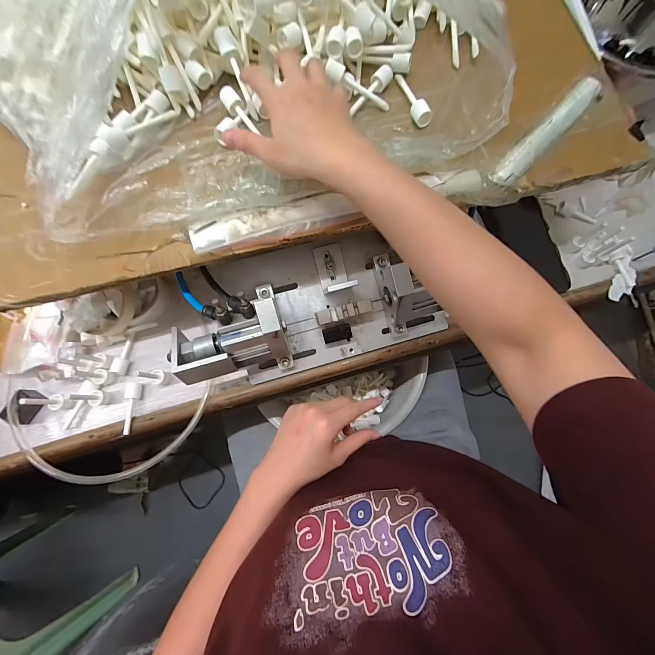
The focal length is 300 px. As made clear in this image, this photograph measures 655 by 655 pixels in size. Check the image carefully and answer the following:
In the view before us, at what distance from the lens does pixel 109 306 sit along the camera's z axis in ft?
1.30

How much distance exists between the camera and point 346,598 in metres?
0.20

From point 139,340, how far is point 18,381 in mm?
155

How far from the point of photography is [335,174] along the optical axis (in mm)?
242

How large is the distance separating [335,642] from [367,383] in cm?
48.0

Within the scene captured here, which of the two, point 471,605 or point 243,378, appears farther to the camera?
point 243,378

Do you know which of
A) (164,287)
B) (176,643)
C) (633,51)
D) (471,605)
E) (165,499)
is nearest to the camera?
(471,605)

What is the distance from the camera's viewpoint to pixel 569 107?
325 millimetres

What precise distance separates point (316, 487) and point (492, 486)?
0.17 m

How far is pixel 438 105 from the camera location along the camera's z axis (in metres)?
0.35

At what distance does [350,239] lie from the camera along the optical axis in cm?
39.3

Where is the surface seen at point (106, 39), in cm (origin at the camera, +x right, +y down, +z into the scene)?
(-17.7, -23.0, 23.9)

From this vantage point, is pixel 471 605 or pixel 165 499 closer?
pixel 471 605

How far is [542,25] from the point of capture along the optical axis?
370mm

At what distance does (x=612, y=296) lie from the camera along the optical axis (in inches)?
17.81

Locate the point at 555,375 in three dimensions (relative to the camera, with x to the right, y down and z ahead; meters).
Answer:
(0.153, 0.032, 0.201)

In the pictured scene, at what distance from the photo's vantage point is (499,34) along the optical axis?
13.72 inches

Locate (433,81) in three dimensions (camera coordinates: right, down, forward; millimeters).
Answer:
(128, -295, 360)

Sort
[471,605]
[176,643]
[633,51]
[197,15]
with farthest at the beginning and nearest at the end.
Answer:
1. [633,51]
2. [197,15]
3. [176,643]
4. [471,605]

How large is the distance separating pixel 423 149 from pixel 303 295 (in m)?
0.22

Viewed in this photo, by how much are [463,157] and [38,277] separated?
460mm

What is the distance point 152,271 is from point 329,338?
0.21m
